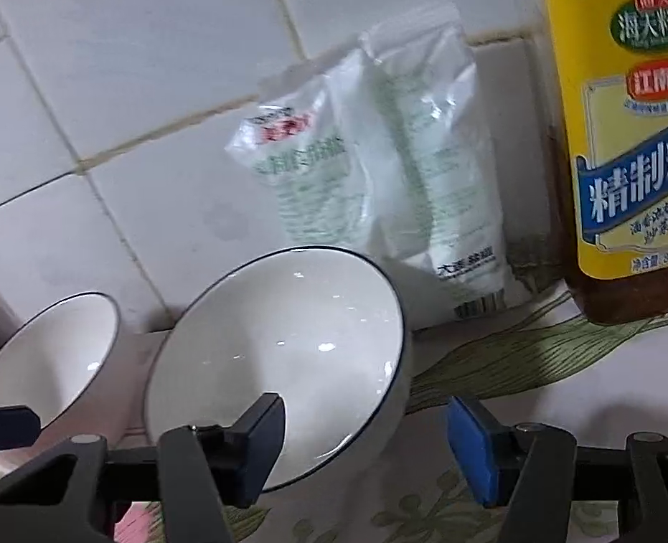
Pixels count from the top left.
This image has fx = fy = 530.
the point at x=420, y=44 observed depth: 8.2 in.
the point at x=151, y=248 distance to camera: 12.7 in.
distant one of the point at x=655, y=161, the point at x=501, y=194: The point at x=501, y=194.
